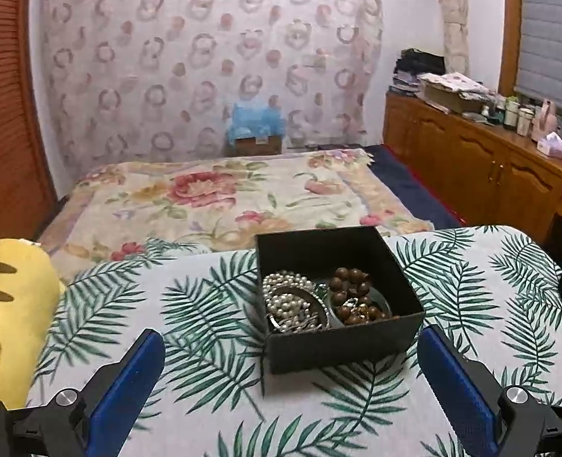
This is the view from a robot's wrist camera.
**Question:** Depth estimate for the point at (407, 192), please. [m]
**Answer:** Estimated at 1.166 m.

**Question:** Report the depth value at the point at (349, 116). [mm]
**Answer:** It's 2125 mm away.

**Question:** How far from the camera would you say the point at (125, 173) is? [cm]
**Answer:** It's about 124.8 cm away.

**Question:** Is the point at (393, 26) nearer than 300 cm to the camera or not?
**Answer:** Yes.

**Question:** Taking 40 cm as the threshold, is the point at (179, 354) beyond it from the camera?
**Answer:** No.

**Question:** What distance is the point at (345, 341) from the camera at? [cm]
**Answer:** Estimated at 22.9 cm.

